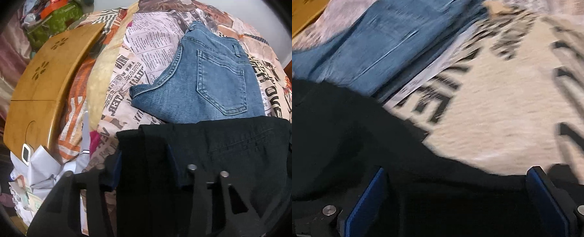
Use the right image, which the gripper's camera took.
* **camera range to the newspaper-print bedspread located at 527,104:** 0.141 m
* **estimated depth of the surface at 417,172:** 0.119 m
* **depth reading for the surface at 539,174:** 0.091 m
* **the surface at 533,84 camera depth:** 0.147 m
